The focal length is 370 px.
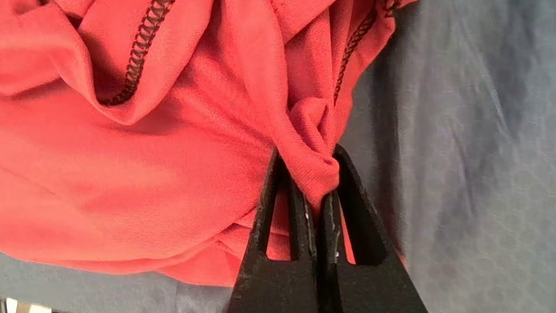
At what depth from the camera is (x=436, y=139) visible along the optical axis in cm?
14.9

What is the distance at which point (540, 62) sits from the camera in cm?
13.0

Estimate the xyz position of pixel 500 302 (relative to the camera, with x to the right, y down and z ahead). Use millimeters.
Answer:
(95, 62, 156)

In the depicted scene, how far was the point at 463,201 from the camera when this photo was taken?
0.150 meters

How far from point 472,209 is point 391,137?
4.3 cm

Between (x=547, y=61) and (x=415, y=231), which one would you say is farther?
(x=415, y=231)

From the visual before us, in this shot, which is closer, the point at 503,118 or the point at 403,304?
the point at 403,304

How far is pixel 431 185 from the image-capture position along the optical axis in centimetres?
15.3

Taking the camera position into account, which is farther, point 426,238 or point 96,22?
point 426,238

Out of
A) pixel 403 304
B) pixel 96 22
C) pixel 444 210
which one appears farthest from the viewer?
pixel 444 210

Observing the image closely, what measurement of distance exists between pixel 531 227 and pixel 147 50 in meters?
0.158

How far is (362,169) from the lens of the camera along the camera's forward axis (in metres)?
0.161

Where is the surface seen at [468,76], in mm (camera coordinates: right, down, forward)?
(73, -31, 142)

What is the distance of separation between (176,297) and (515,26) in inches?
8.21

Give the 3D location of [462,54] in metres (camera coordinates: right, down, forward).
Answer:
(0.071, -0.039, 0.141)

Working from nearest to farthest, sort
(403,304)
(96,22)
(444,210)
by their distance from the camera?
(403,304), (96,22), (444,210)

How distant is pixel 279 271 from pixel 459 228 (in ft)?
0.343

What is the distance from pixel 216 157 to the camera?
12.9 cm

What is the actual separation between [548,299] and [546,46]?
10.4 centimetres

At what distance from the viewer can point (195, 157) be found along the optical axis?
130 millimetres

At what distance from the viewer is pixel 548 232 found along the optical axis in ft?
0.471

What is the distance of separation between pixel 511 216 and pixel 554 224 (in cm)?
1.6

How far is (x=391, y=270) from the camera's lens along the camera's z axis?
80 mm
